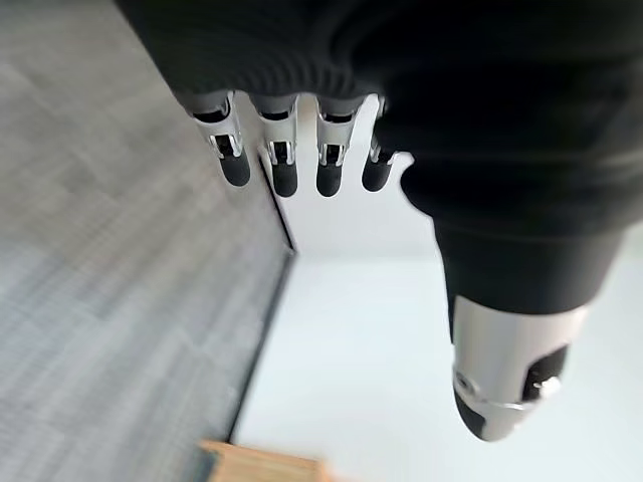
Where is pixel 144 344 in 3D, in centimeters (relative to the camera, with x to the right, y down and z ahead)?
(-48.6, 22.7, 83.2)

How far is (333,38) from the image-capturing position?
0.201 ft

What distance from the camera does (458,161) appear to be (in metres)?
0.07

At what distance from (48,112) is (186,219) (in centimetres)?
42.5

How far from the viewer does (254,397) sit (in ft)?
4.10

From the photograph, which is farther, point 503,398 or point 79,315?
point 79,315

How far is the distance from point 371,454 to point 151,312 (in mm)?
800

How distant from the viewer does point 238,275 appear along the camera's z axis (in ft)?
4.18

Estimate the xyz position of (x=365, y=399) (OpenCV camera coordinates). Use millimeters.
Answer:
(132, 506, 1135)

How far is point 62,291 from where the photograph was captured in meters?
0.66

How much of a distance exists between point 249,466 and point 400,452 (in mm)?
466

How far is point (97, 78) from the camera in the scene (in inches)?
30.00

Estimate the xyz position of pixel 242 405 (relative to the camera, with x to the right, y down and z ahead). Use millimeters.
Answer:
(-336, 573, 1235)

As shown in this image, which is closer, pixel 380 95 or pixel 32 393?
pixel 380 95

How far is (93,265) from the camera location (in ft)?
2.37

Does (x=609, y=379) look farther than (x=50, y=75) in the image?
Yes

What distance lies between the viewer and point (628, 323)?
1.13 meters

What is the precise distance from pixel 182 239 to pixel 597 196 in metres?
1.07

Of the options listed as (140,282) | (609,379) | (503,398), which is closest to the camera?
(503,398)

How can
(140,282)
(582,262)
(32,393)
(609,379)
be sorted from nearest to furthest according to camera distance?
(582,262)
(32,393)
(140,282)
(609,379)

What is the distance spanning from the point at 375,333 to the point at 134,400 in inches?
33.65

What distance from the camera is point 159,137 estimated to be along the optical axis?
938 mm

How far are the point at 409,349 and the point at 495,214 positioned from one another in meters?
1.24
